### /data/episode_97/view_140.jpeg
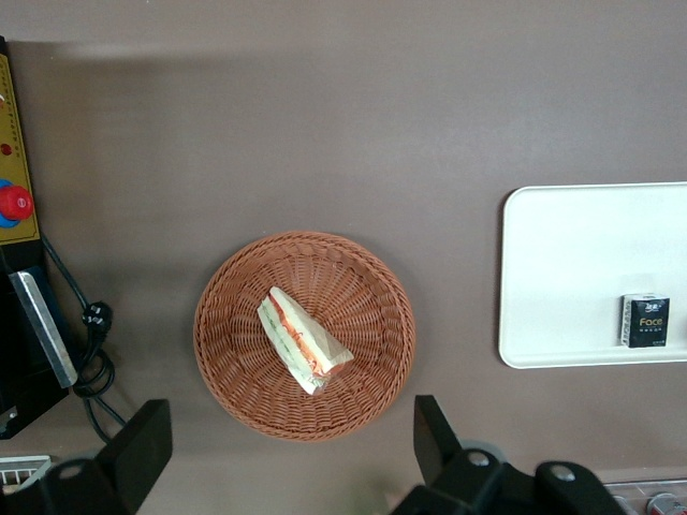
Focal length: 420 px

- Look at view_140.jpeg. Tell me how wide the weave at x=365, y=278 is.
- Roughly 29.1 cm.
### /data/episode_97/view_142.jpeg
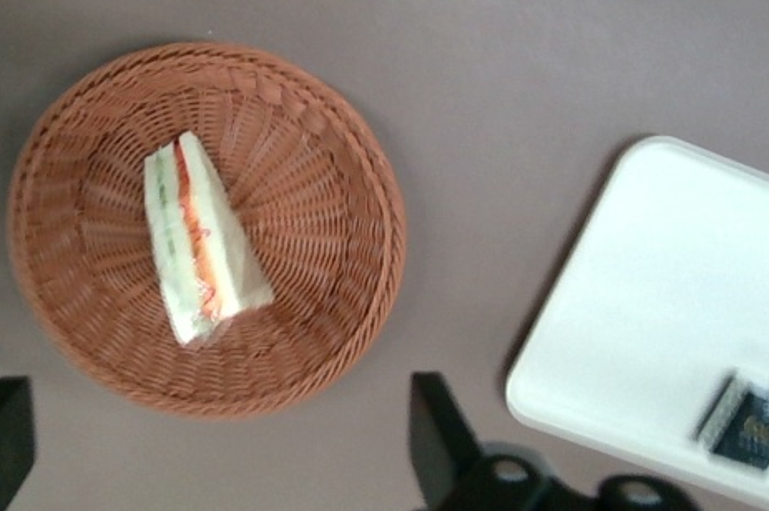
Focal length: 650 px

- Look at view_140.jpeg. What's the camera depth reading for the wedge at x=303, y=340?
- 51.3 cm.
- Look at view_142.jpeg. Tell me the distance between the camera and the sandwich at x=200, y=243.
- The sandwich at x=200, y=243 sits about 43.6 cm away.
